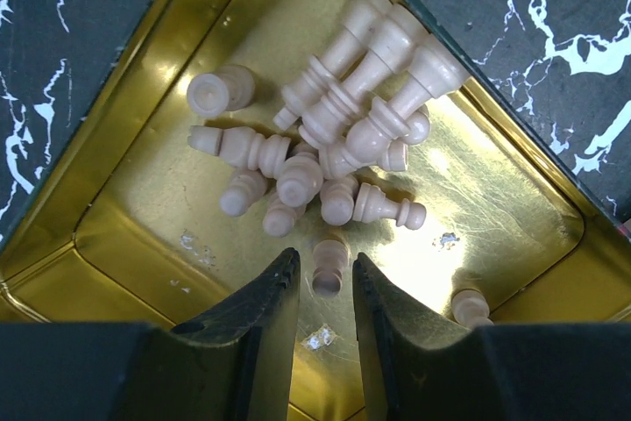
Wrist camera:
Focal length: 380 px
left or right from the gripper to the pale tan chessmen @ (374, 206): right
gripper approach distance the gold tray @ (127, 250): 1.7 cm
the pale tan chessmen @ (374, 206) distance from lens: 14.4 cm
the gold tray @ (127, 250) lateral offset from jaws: 9.2 cm to the left
